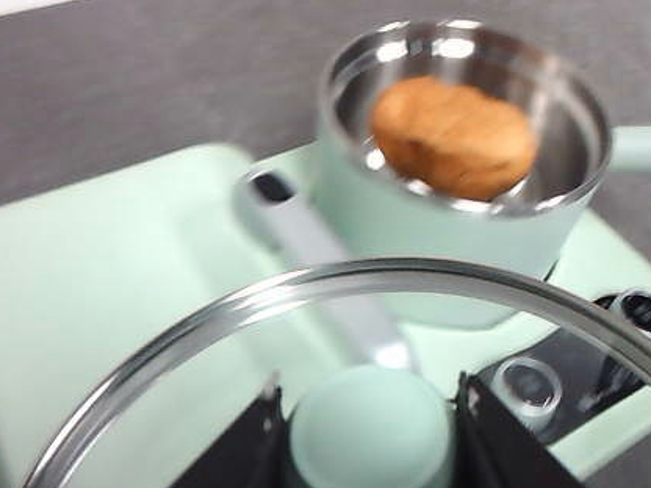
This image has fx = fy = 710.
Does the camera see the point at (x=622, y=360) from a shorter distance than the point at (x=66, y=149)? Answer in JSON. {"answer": true}
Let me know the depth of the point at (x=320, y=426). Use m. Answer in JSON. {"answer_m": 0.112}
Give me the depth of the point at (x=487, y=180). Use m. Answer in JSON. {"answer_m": 0.375}
